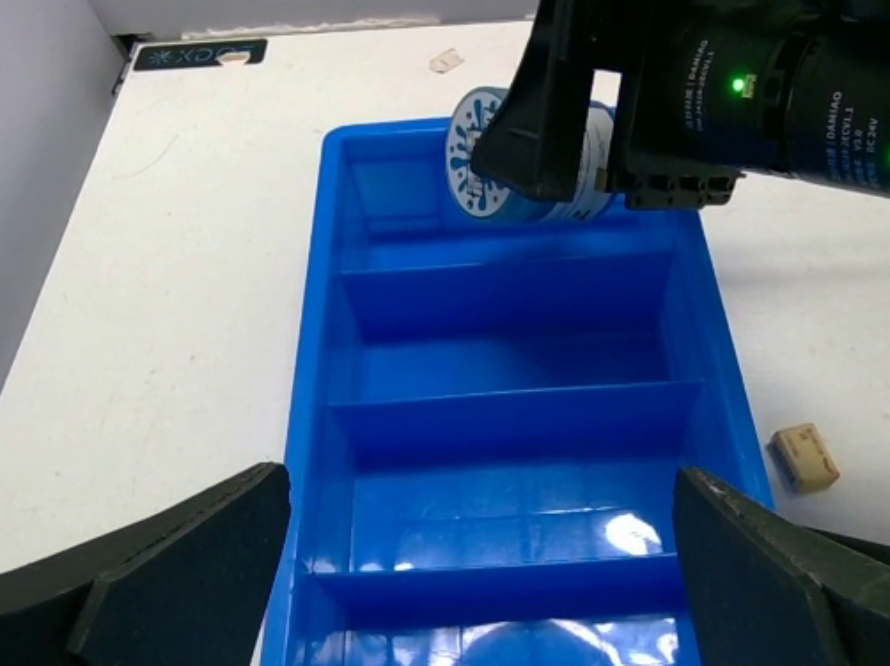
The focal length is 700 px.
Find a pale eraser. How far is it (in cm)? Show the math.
Location: (804, 454)
Edges: (787, 428), (819, 491)
Apparent size = √((819 - 787)² + (491 - 428)²) = 71 px
Physical size ≈ 3.6 cm
Depth = focal length × physical size / apparent size = 700 × 3.6 / 71 = 35.5 cm
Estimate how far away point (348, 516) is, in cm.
35.5
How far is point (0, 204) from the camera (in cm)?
47.5
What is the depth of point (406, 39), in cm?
58.2
